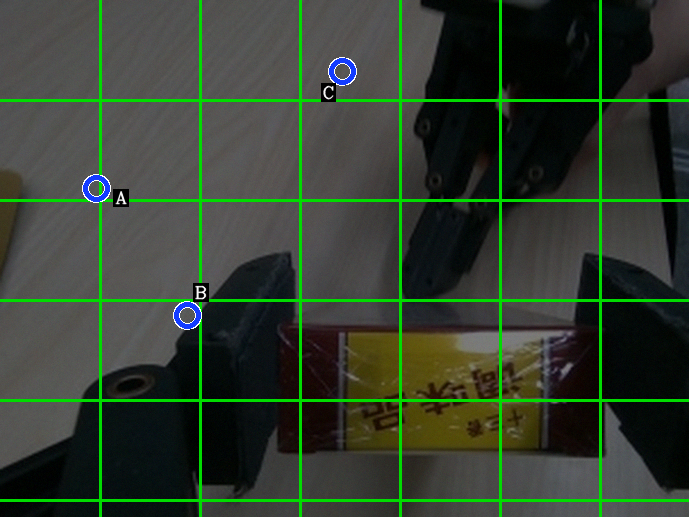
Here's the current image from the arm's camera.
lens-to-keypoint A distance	27.1 cm
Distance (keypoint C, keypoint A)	17.0 cm
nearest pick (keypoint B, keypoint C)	keypoint B
